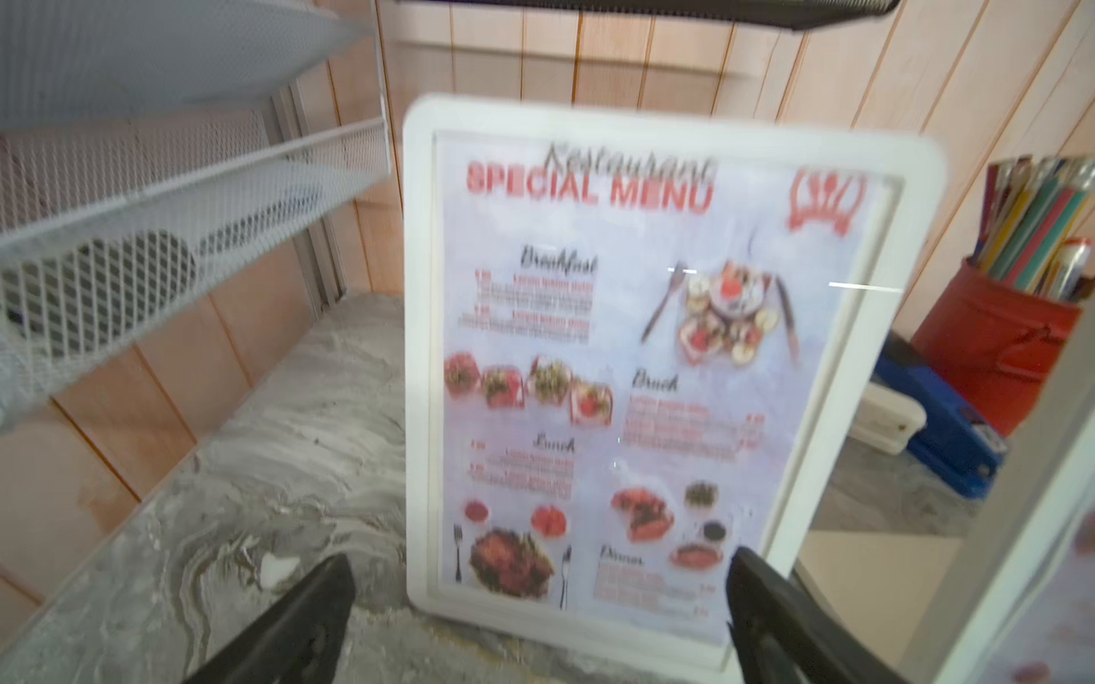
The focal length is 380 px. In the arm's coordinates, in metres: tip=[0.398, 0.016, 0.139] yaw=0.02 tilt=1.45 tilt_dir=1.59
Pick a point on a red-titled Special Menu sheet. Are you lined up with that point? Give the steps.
Red-titled Special Menu sheet: at (623, 354)
Spot straight below the gripper: below the picture
Gap right in the picture ~ 0.030 m
Gap up in the picture ~ 0.064 m
Picture right, in the arm's axes = (cos(yaw), sin(yaw)) = (cos(0.02), sin(0.02)) = (1.000, 0.020)
Picture up, in the arm's axes = (-sin(yaw), cos(yaw)) = (-0.020, 1.000)
Move = gap right * picture right + gap up * picture up = 0.030 * (1.000, 0.020) + 0.064 * (-0.020, 1.000) = (0.029, 0.065) m
New position = tip + move = (0.398, 0.016) + (0.029, 0.065) = (0.427, 0.081) m
Length of the move = sqrt(0.029**2 + 0.065**2) = 0.071 m
Lined up (within 0.02 m)? 0.071 >= 0.02, so no
